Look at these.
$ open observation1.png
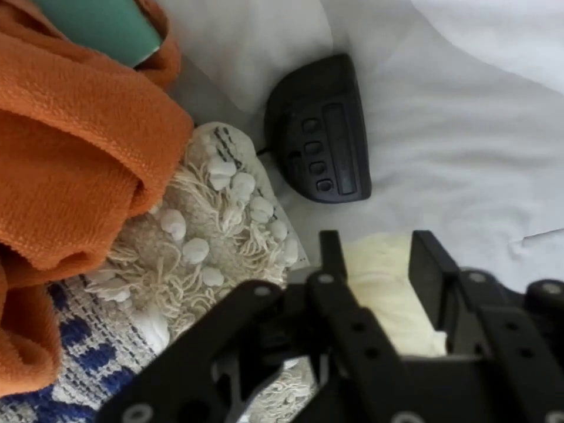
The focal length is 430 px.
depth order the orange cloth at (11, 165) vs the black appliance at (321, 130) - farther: the black appliance
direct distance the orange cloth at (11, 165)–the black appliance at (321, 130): 16.4 cm
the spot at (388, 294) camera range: 40.5 cm
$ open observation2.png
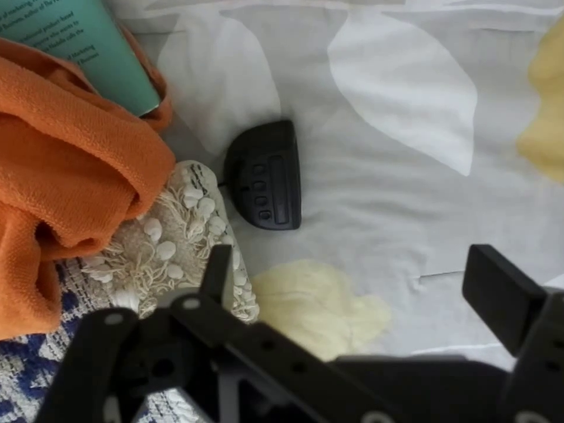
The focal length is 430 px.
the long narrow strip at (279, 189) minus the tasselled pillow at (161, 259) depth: 5.5 cm
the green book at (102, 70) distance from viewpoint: 29.4 cm
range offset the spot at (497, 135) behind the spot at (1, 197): 18.3 cm
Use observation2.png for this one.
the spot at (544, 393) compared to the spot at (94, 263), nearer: the spot at (544, 393)
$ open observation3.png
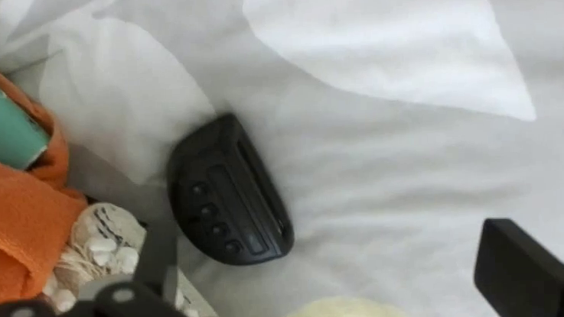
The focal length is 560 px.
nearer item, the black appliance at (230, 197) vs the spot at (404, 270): the black appliance at (230, 197)
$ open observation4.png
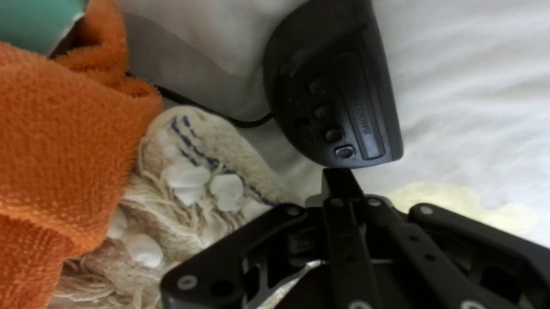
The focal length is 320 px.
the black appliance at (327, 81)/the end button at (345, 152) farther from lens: the end button
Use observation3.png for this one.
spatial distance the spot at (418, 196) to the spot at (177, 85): 18.3 cm
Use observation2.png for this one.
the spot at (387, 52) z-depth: 36.1 cm
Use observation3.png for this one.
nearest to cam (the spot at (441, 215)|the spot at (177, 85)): the spot at (177, 85)
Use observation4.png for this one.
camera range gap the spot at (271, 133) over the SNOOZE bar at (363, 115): 4.1 cm
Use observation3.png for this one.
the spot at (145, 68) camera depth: 34.1 cm
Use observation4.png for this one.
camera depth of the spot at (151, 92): 14.4 cm
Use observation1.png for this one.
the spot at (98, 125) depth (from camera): 17.6 cm
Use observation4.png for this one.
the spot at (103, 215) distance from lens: 10.2 cm
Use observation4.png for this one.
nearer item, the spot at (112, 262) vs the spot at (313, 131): the spot at (112, 262)
